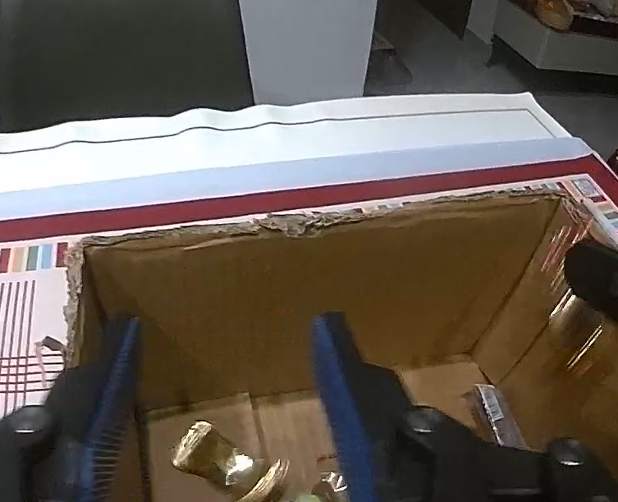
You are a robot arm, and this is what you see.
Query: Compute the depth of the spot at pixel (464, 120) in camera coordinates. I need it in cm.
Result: 55.8
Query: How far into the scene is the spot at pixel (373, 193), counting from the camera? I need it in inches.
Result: 17.6
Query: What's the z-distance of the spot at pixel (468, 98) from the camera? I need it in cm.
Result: 59.7
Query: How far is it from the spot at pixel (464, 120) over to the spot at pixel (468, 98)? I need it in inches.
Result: 2.3
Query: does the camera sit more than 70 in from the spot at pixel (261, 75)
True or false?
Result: False
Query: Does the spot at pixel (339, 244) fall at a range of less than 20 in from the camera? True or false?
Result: True
